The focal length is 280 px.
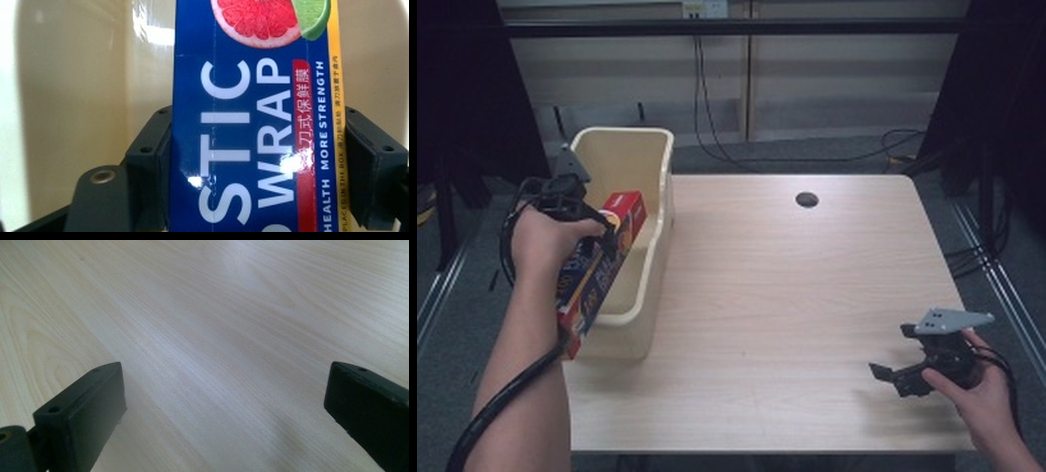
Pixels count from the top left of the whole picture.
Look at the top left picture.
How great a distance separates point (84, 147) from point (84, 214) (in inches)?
4.33

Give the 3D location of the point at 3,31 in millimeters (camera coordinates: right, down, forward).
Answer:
(-66, -28, 96)

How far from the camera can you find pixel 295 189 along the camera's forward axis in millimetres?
79

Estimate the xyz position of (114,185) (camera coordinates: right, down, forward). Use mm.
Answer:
(-20, 16, 65)

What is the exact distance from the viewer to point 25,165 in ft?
0.338

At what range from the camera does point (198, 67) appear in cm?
8.3

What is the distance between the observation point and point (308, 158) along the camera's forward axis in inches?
3.13

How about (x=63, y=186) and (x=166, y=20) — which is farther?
(x=166, y=20)

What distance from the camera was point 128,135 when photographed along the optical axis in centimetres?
25.4

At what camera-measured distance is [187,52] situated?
83mm

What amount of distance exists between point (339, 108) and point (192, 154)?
0.152 ft

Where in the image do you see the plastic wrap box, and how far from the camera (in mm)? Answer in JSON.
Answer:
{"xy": [253, 145], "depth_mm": 80}

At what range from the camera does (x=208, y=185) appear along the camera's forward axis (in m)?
0.079

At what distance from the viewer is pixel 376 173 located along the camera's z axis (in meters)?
0.069

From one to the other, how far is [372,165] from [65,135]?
12.6 centimetres

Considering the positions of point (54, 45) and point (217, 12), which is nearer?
point (217, 12)

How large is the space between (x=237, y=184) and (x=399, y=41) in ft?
0.331
